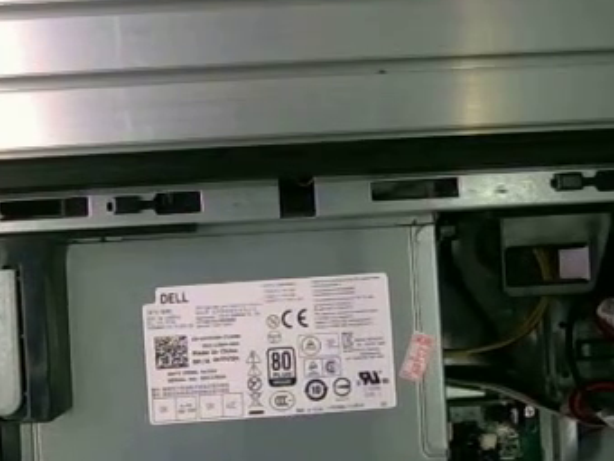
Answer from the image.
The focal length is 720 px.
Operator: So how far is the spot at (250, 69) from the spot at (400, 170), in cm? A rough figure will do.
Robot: Roughly 19 cm.
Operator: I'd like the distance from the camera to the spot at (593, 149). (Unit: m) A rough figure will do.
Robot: Roughly 0.23 m.
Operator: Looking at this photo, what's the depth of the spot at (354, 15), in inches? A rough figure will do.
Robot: Roughly 16 in.
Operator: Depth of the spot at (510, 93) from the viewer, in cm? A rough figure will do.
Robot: Roughly 40 cm.
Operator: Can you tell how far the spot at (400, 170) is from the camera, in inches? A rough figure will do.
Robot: Roughly 9 in.
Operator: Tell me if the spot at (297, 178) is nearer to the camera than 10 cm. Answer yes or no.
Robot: No.
